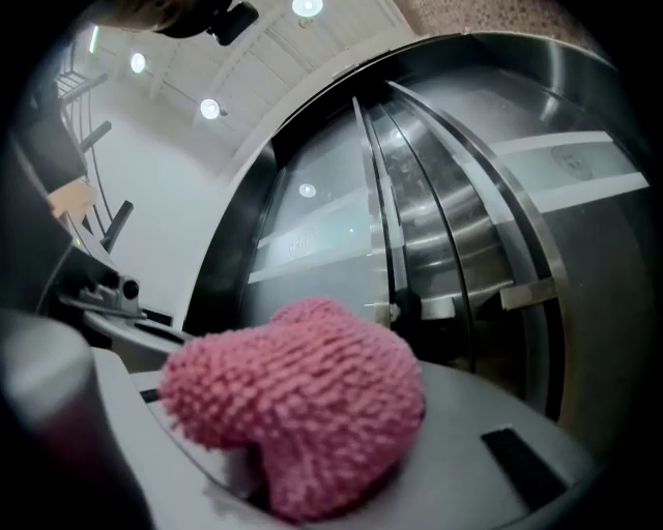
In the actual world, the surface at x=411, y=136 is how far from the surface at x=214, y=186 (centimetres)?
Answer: 456.1
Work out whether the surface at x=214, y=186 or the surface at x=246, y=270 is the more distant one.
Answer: surface at x=214, y=186
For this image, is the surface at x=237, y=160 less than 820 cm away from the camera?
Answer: Yes
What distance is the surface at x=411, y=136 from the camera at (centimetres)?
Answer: 40.4
